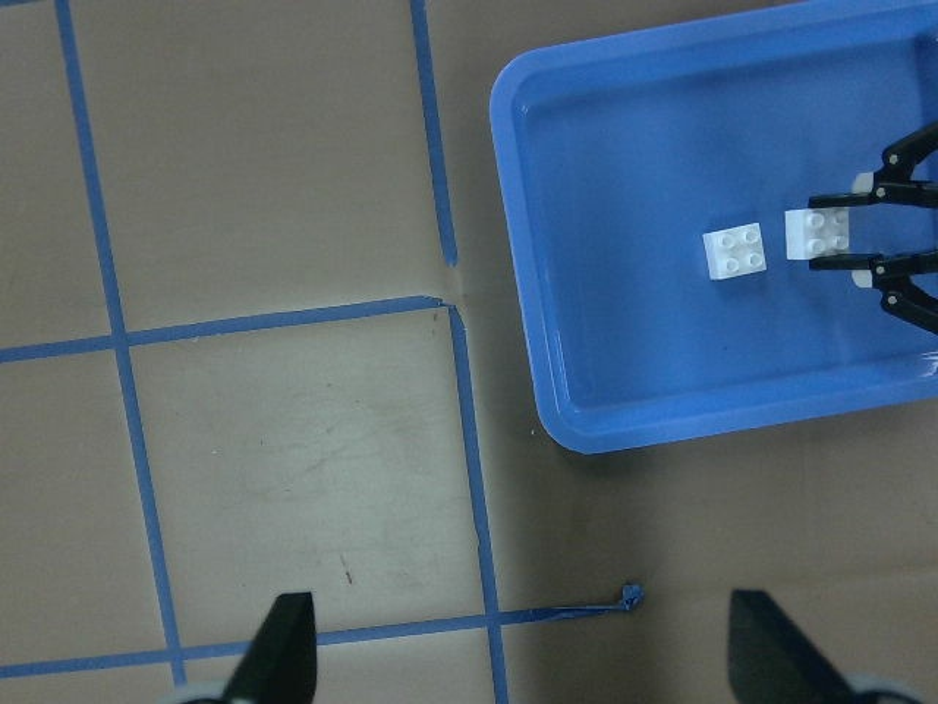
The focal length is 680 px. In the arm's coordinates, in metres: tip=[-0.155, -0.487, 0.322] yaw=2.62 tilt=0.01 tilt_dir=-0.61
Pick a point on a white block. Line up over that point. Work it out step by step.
White block: at (817, 232)
Going straight down, the gripper lands at: (497, 387)
Error right in the image ~ 0.204 m
Error up in the image ~ 0.102 m
Image right, in the arm's axes = (cos(yaw), sin(yaw)) = (cos(2.62), sin(2.62)) = (-0.867, 0.498)
Image up, in the arm's axes = (-sin(yaw), cos(yaw)) = (-0.498, -0.867)
Move = error right * image right + error up * image up = 0.204 * (-0.867, 0.498) + 0.102 * (-0.498, -0.867) = (-0.228, 0.013) m
New position = tip + move = (-0.155, -0.487) + (-0.228, 0.013) = (-0.383, -0.474) m
Length of the move = sqrt((-0.228)**2 + 0.013**2) = 0.228 m
Already lined up (within 0.02 m)? 0.228 >= 0.02, so no
